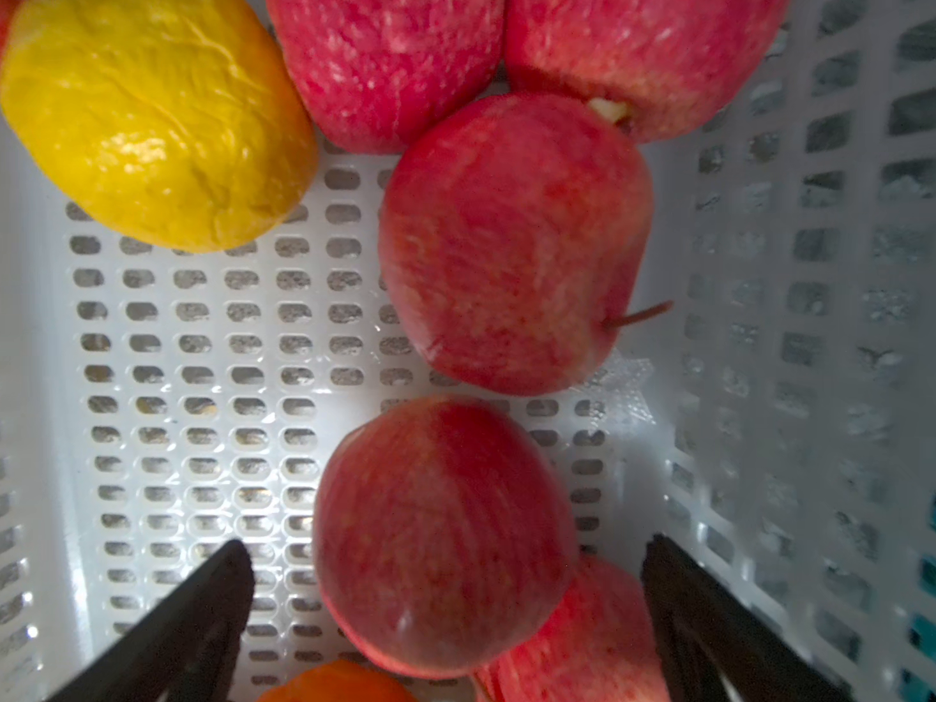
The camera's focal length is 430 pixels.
Starting from the middle of the photo, should the arm slide left or right to avoid the wrinkled yellow fruit at x=156, y=101?
a: right
b: left
Answer:
a: right
In image coordinates where x increases rightward, what sign, positive or negative, does the horizontal displacement from the wrinkled yellow fruit at x=156, y=101 to the red streaked apple have?
a: negative
b: positive
Answer:
b: positive
